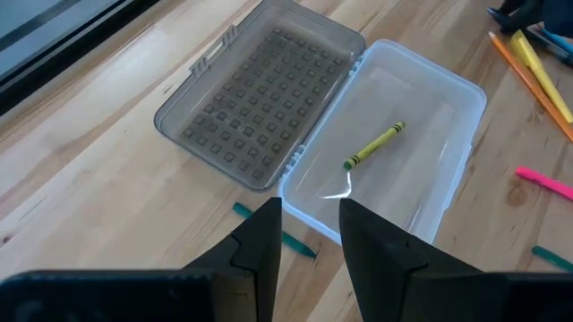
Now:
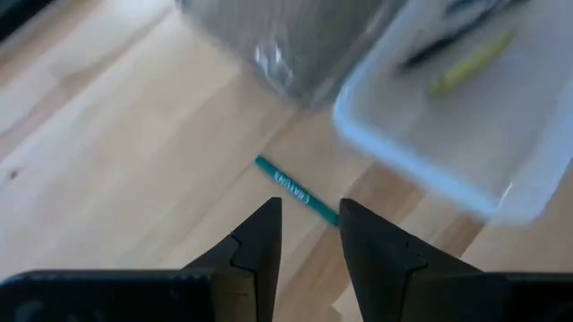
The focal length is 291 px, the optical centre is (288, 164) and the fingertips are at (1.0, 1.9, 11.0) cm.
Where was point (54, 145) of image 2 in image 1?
[47, 208]
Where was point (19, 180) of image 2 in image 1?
[11, 243]
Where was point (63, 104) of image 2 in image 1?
[55, 171]
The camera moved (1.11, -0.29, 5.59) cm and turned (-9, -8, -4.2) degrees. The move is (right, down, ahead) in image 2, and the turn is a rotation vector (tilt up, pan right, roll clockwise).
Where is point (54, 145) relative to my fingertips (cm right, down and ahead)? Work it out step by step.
Match in image 1: (47, 208)
Lens distortion: small
With the camera's turn undone = (47, 208) rotated by (9, 8, 4.2) degrees = (109, 145)
Shift in x = 109 − 54 = 55 px
Pixels from centre = 109 − 288 = -179 px
Depth = (focal length × move right − pixels from centre × move ahead) ÷ shift = (291 × 1.11 − (-179) × 5.59) ÷ 55 = (323.01 − (-1000.61)) ÷ 55 = 1323.62 ÷ 55 = 24.1 cm
Right of the camera ≈ -19.7 cm
Down from the camera ≈ -1.6 cm
From the fingertips = (right, down, depth) − fingertips = (-19.7, -1.6, 24.1) − (1.0, 1.9, 11.0) = (-20.7, -3.5, 13.1) cm
If I closed now, would that point be between the fingertips? no
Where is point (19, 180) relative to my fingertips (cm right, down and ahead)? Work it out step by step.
Match in image 1: (11, 243)
Lens distortion: small
With the camera's turn undone = (11, 243) rotated by (9, 8, 4.2) degrees = (82, 173)
Shift in x = 82 − 19 = 63 px
Pixels from centre = 82 − 288 = -206 px
Depth = (focal length × move right − pixels from centre × move ahead) ÷ shift = (291 × 1.11 − (-206) × 5.59) ÷ 63 = (323.01 − (-1151.54)) ÷ 63 = 1474.55 ÷ 63 = 23.4 cm
Right of the camera ≈ -22.0 cm
Down from the camera ≈ 1.3 cm
From the fingertips = (right, down, depth) − fingertips = (-22.0, 1.3, 23.4) − (1.0, 1.9, 11.0) = (-23.0, -0.6, 12.4) cm
If I closed now, would that point be between the fingertips? no
